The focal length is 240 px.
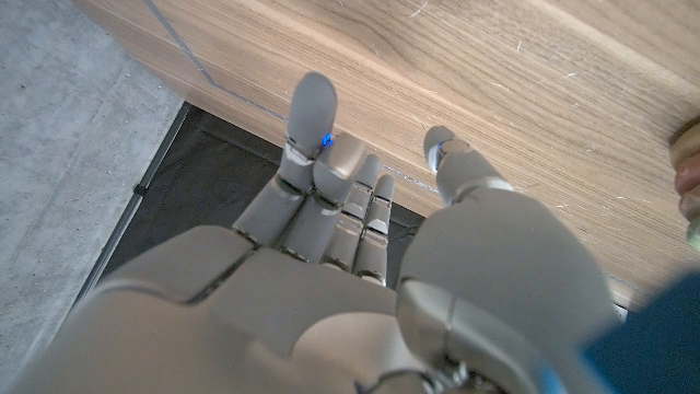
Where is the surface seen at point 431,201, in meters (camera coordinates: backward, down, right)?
(-0.569, -0.008, 0.181)

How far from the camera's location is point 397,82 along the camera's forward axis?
0.242 m

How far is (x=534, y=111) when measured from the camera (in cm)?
20.2

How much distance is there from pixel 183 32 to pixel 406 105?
0.321m

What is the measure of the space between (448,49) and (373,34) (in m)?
0.062

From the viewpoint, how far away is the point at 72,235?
57.4 centimetres

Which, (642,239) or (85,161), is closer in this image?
(642,239)

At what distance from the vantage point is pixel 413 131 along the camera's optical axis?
0.316 meters

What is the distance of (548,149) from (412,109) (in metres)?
0.137

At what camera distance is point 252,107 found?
1.624 feet

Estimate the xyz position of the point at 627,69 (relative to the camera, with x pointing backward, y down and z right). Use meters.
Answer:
(-0.145, -0.075, 0.162)

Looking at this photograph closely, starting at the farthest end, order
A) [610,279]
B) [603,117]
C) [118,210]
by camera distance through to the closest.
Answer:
[118,210]
[610,279]
[603,117]

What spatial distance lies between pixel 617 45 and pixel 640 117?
0.066m

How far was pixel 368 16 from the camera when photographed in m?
0.188

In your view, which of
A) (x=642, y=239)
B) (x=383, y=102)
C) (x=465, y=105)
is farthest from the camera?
(x=642, y=239)

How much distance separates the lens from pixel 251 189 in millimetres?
699

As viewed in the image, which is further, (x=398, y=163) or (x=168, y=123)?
(x=168, y=123)

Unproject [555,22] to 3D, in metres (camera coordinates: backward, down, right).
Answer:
(-0.138, -0.096, 0.114)

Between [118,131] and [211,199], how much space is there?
0.241 meters

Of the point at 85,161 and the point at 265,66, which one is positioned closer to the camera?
the point at 265,66

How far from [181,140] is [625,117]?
0.893 m

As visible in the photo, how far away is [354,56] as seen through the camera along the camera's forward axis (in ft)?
0.770

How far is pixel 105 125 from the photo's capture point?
544mm
